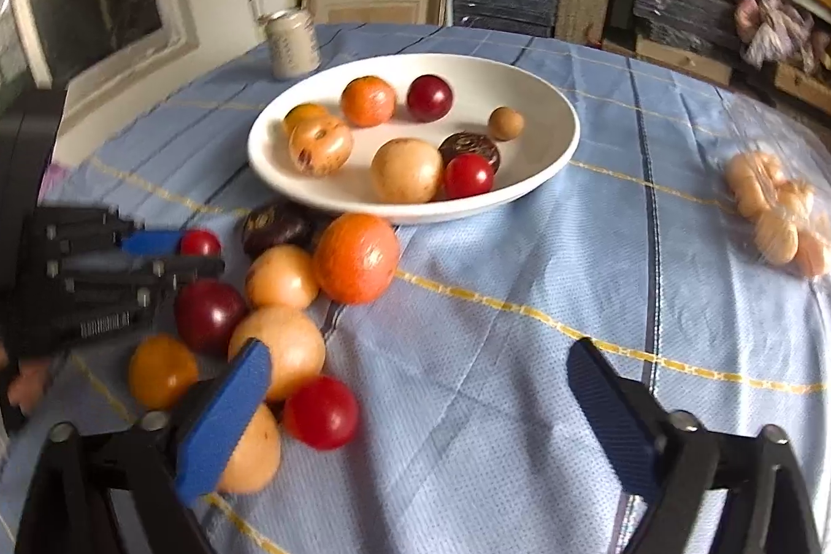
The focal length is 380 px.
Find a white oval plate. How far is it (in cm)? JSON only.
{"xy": [482, 85], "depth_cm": 34.7}
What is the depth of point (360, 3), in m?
1.256
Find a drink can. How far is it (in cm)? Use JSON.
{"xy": [295, 54], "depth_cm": 42.6}
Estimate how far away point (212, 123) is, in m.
0.384
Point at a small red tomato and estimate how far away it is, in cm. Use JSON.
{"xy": [322, 409], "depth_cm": 13.2}
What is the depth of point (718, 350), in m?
0.155
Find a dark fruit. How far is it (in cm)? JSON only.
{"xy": [428, 96], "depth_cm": 29.6}
